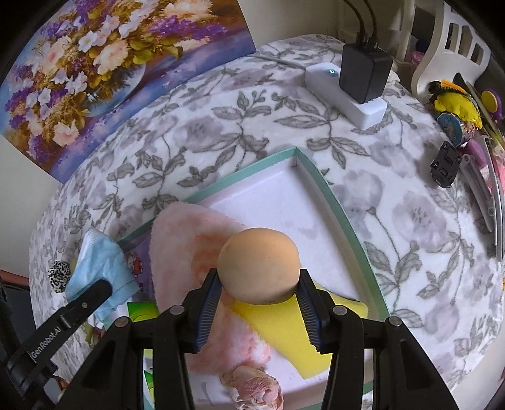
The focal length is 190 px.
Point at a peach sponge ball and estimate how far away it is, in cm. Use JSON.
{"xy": [259, 265], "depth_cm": 10.0}
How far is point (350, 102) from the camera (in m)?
0.174
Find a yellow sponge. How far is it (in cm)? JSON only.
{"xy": [284, 331], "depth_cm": 12.6}
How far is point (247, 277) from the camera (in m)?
0.100
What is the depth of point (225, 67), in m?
0.277
